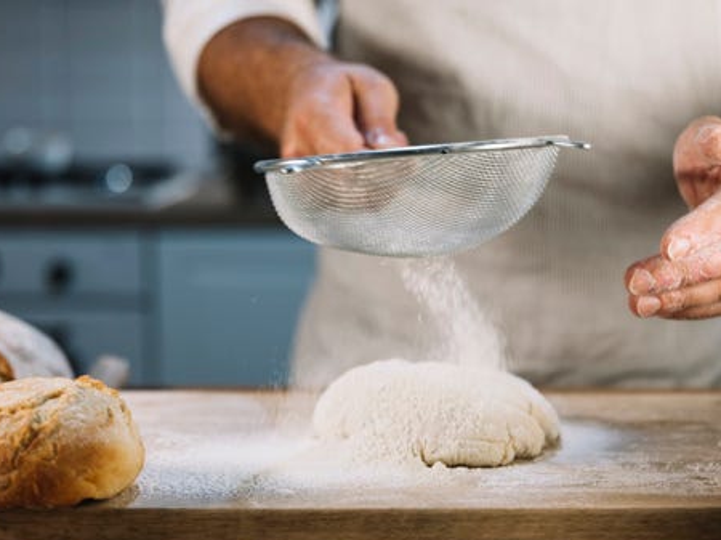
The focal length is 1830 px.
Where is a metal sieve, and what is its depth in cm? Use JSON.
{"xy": [414, 193], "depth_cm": 114.5}
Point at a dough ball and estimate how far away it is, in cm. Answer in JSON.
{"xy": [435, 414], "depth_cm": 111.1}
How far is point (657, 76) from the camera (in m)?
1.437
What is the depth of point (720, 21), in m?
1.419
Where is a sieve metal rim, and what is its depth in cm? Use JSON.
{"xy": [414, 151], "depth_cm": 109.5}
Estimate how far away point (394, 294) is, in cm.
147.4
